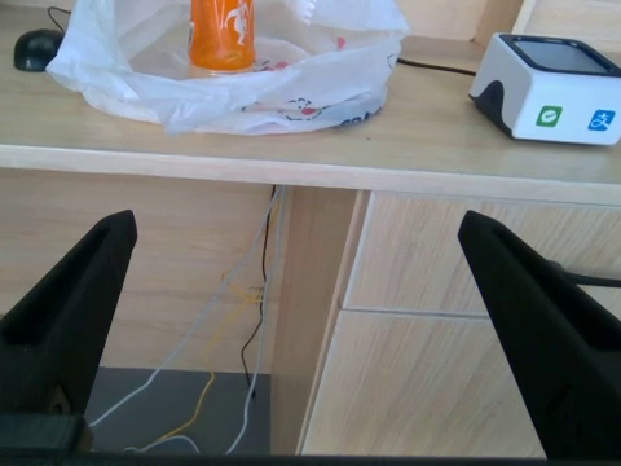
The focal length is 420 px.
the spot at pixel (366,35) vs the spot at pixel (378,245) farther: The spot at pixel (366,35)
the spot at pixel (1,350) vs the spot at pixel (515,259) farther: The spot at pixel (515,259)
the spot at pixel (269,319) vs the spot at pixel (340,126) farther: The spot at pixel (269,319)
